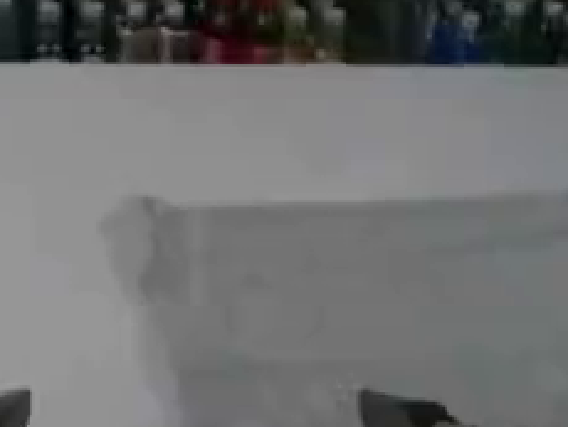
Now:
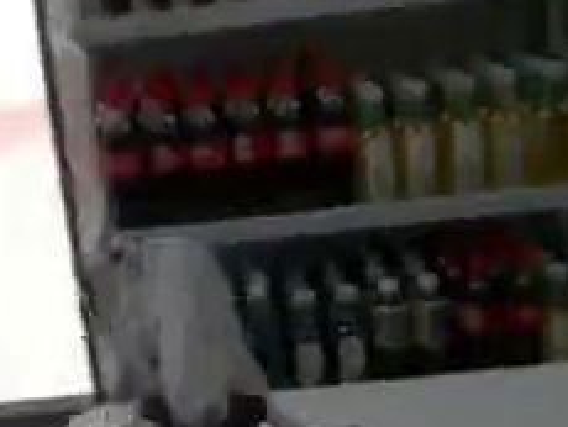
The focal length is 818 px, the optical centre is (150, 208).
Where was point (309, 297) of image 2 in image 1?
[55, 10]
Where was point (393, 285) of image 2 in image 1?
[142, 9]
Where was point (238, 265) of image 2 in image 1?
out of view
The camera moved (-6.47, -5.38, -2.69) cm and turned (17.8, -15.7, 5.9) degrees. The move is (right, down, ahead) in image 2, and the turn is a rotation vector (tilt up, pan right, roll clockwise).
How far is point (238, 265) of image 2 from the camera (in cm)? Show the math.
Same point in image 1: out of view, so can't triangulate
Depth by eye ~ 154.6 cm
